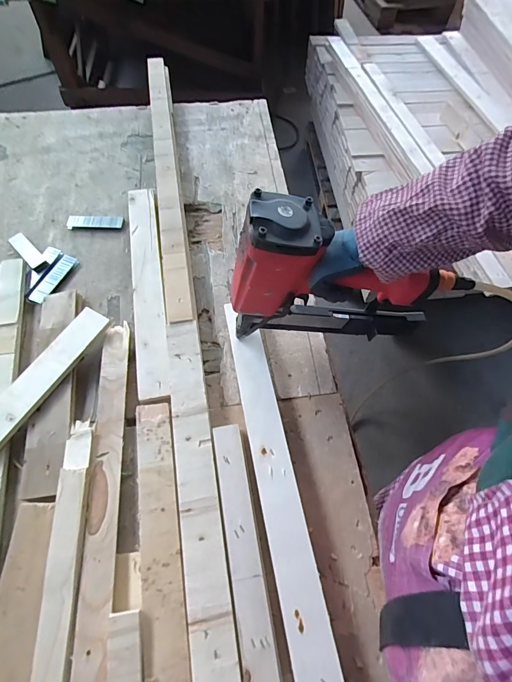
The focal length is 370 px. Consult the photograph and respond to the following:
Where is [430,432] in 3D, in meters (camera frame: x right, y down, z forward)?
(0.556, 0.291, 1.169)

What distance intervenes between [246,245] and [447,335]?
113.8 cm

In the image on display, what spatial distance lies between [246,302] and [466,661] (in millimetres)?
361

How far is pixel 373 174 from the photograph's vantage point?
1129mm

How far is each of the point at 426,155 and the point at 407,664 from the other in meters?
1.193

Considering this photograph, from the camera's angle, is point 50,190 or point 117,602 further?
point 50,190

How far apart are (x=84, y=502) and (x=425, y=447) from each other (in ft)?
3.340

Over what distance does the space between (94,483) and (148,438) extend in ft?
0.278

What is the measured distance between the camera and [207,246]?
2.300 feet

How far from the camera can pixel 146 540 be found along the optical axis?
449 mm

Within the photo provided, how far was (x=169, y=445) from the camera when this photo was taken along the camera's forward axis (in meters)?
0.510

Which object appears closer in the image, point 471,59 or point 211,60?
point 471,59

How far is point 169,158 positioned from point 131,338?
396 mm

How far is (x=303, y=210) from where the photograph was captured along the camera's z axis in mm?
394

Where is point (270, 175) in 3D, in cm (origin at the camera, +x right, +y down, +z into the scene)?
(3.1, -35.4, 78.4)

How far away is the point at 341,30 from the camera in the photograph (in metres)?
1.375

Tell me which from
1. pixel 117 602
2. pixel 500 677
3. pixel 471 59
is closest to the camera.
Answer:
pixel 500 677

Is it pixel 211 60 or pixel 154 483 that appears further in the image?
pixel 211 60

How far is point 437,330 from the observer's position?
129.3 cm

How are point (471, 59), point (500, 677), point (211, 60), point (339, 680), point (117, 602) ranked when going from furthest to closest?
point (211, 60) > point (471, 59) > point (117, 602) > point (339, 680) > point (500, 677)

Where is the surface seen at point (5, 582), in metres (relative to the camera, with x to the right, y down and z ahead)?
(-0.291, 0.280, 0.426)

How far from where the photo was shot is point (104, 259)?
0.684 metres

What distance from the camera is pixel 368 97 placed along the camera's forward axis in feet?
3.988
